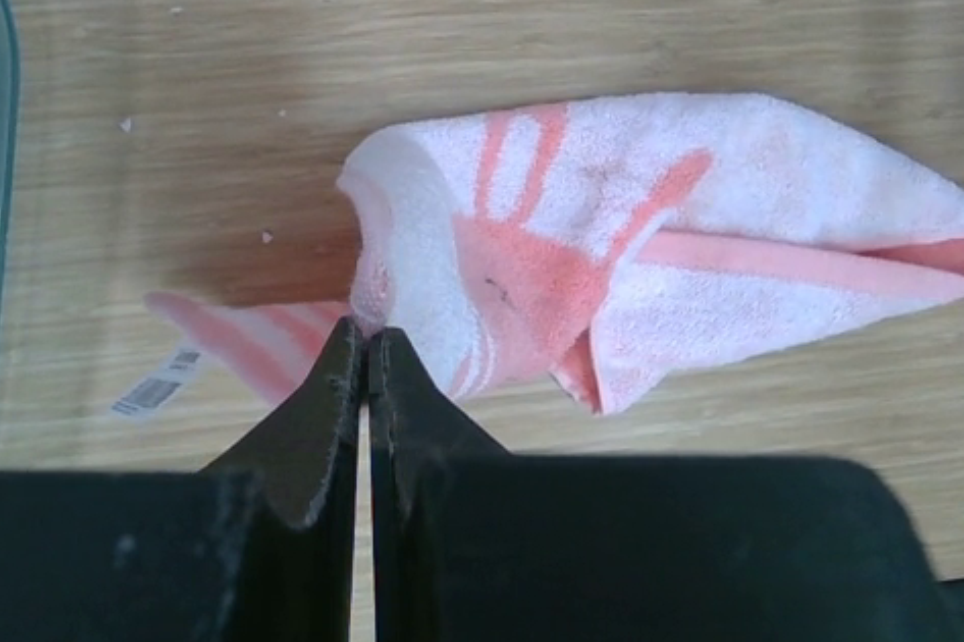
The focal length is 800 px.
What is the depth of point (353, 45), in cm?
34.5
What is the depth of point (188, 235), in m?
0.35
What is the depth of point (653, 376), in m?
0.36
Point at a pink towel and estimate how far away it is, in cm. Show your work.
Pixel: (612, 245)
Edge pixels: (669, 93), (705, 366)
Size in the image = sqrt((705 - 669)**2 + (366 - 93)**2) = 275 px
Real size ~ 12.4 cm
Depth = focal length * real size / size in the image = 800 * 12.4 / 275 = 36.1 cm
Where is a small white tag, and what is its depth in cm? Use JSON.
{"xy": [164, 384], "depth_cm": 35.6}
